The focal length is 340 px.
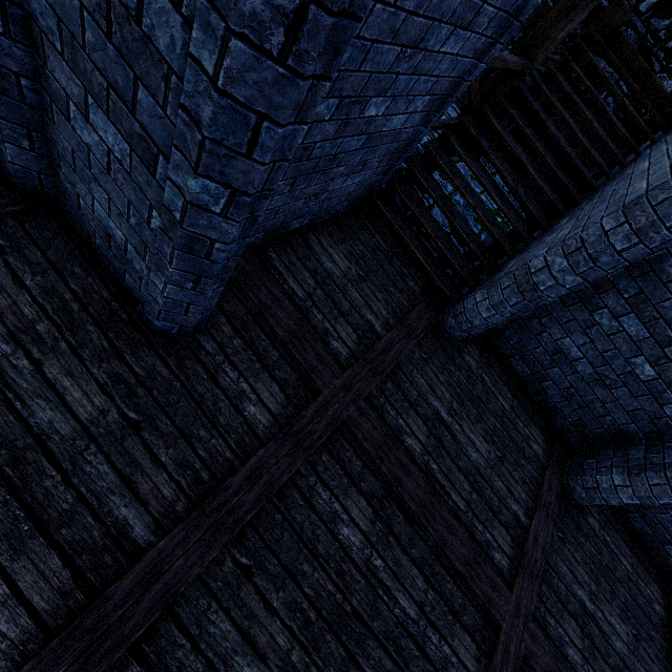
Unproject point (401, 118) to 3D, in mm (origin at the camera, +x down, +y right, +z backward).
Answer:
(-2144, 646, -3307)

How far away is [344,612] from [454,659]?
1.25m

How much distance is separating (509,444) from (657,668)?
3426 mm

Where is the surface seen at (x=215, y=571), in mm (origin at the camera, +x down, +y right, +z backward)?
(1673, -853, -2385)

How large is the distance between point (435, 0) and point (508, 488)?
4885 mm

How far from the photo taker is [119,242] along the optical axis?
7.74 feet

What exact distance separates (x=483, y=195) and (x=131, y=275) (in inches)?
299

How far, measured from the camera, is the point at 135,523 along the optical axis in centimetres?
226

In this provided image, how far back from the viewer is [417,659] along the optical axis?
2869 millimetres

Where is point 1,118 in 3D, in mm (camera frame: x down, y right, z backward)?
(-1391, -2134, -2145)

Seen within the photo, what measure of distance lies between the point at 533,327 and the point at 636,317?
1.11 meters

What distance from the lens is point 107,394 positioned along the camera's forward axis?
2.47 m

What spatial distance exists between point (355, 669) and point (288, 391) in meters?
2.23

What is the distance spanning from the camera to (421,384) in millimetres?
4199

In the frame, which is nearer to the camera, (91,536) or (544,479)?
(91,536)

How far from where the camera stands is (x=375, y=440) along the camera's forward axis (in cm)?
348

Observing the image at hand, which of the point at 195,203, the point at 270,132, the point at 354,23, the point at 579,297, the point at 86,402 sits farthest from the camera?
the point at 579,297

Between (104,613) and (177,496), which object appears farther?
(177,496)

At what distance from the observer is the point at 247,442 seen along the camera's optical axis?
284 centimetres

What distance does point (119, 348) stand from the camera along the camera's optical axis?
2619 millimetres

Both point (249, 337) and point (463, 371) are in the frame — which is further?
point (463, 371)

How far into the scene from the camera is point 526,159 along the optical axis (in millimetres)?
5254

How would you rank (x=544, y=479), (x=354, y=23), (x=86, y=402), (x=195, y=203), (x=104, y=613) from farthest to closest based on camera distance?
(x=544, y=479) → (x=86, y=402) → (x=104, y=613) → (x=195, y=203) → (x=354, y=23)
